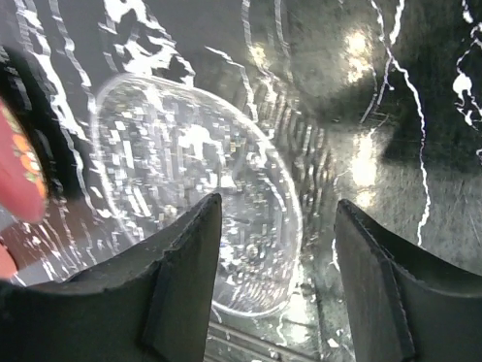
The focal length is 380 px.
- fingertips → the glossy red plate near (x=0, y=156): 337 millimetres
